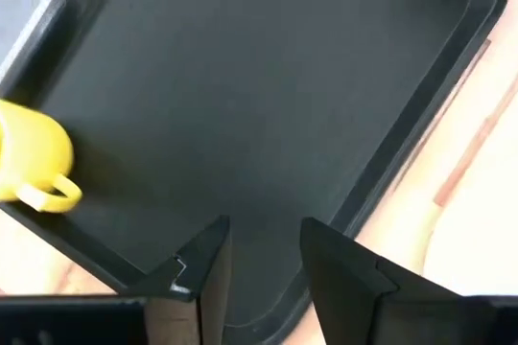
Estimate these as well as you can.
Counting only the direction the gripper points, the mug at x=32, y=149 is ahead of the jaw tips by 14.9 cm.
